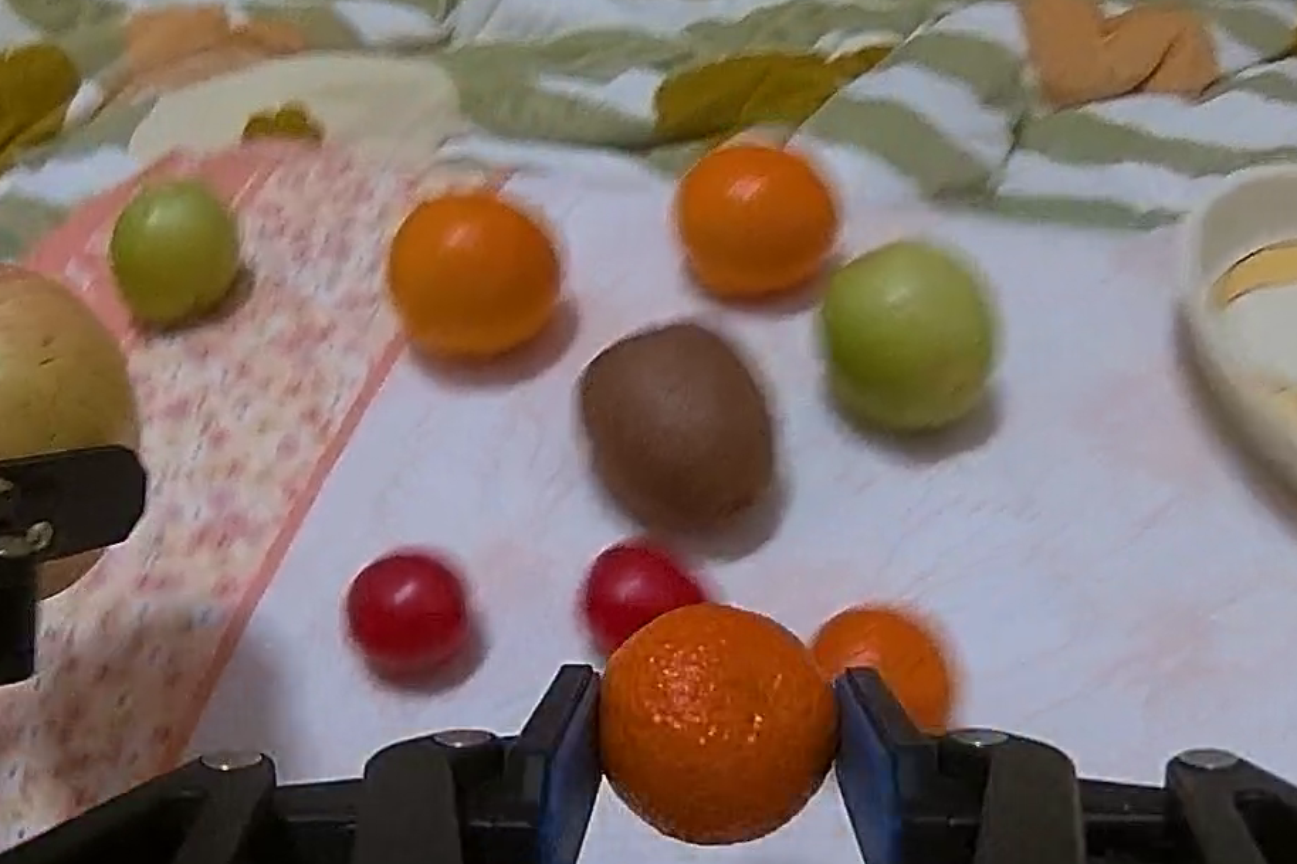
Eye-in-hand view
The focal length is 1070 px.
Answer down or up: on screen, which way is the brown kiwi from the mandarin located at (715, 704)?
up

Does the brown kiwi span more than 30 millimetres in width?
yep

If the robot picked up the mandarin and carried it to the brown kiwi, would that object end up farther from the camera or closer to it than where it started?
farther

